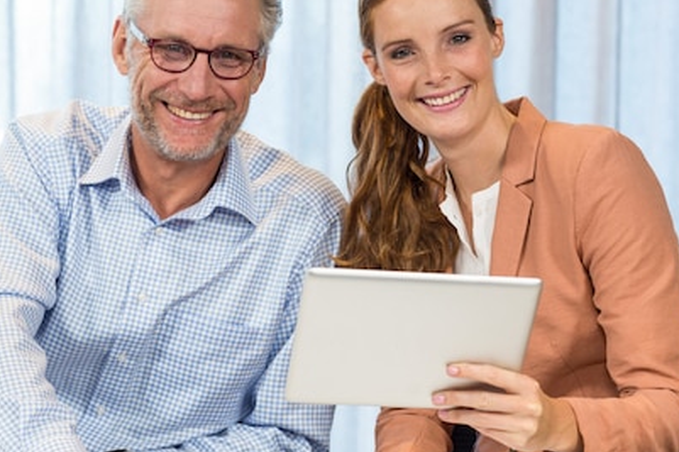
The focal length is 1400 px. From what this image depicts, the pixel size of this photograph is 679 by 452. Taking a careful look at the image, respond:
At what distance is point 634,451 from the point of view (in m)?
1.69

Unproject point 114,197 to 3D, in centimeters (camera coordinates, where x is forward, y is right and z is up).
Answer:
(210, -34, 4)

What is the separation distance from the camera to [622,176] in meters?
1.89

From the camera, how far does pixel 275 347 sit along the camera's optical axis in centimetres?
207

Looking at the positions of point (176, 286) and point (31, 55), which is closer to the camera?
point (176, 286)

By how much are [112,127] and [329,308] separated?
35.0 inches

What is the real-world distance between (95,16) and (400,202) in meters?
2.06

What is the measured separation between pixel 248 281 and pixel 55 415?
38 centimetres

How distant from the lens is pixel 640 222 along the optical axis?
1853mm

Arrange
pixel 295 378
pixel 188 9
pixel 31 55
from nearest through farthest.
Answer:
pixel 295 378 → pixel 188 9 → pixel 31 55

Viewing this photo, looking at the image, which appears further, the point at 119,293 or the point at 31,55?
the point at 31,55

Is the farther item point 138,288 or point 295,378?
point 138,288

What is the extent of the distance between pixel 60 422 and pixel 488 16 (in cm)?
84

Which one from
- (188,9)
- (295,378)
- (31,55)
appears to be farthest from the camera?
(31,55)

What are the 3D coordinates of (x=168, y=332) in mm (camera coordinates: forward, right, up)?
(2064, -252, -157)

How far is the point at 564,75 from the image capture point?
13.0 feet

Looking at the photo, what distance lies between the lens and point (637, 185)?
189cm

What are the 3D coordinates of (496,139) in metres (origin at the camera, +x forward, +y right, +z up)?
(2.01, 0.23, 0.12)

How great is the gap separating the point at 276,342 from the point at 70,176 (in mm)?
392

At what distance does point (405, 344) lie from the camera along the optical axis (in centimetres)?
148

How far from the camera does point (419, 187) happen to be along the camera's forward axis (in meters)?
2.11

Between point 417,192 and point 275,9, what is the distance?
353 millimetres

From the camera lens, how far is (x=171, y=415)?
2.06 meters
